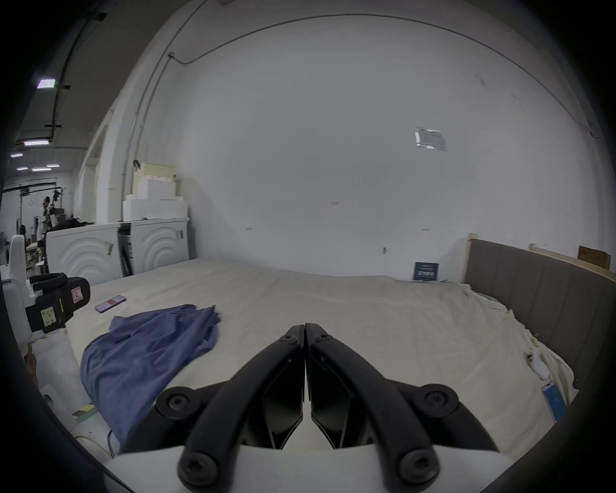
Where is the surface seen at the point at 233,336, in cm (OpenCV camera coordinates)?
(-22.0, 26.4, 46.7)

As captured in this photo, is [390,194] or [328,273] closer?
[390,194]

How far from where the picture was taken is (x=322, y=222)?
1.179m

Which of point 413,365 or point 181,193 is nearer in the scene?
point 413,365

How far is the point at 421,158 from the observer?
37.41 inches

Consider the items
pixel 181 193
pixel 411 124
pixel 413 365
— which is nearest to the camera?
pixel 413 365

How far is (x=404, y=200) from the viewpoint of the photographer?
40.39 inches

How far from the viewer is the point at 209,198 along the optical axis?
1398 mm

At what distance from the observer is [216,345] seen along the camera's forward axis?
41.4 centimetres

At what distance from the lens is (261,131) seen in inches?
46.96

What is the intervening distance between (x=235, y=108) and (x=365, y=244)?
156.8 cm

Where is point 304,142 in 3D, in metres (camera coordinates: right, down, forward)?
(-0.026, -0.724, 1.130)

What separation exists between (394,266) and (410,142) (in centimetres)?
83.8

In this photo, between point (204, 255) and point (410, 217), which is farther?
point (204, 255)

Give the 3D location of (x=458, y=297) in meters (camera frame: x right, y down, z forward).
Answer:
(0.742, 0.248, 0.676)

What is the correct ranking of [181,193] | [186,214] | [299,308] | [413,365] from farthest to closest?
[181,193] > [186,214] > [299,308] > [413,365]

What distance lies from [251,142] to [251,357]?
1404 mm

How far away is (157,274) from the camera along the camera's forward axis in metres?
0.847

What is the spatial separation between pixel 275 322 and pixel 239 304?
0.191 meters

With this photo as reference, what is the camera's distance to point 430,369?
0.322 m

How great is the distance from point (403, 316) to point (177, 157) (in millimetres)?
2296

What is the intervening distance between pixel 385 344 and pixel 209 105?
224.6 centimetres

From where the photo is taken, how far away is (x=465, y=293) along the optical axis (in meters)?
0.696
